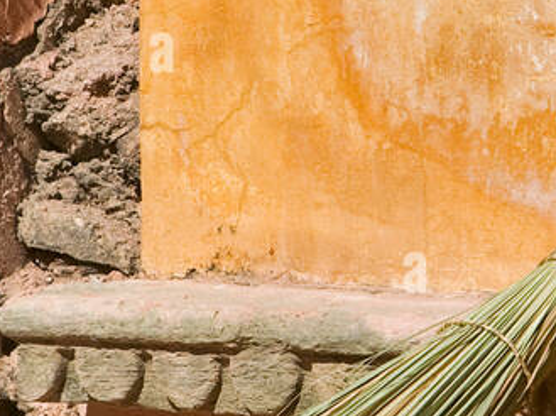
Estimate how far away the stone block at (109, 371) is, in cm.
394.3
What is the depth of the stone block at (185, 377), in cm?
388.3
